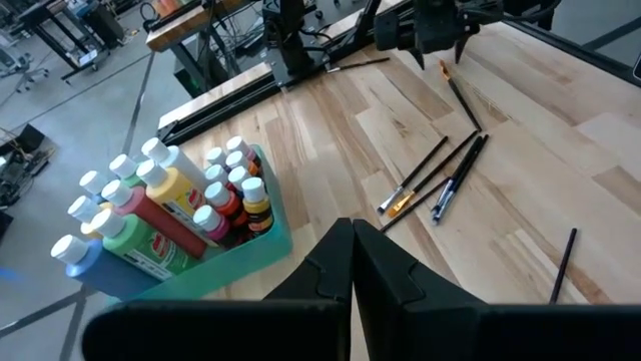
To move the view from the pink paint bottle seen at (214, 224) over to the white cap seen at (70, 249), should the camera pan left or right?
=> left
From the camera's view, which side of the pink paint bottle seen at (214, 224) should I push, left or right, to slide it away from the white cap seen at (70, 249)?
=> left
